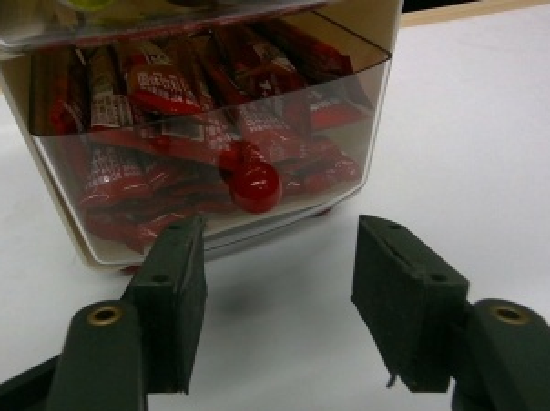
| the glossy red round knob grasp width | 1.5 centimetres |
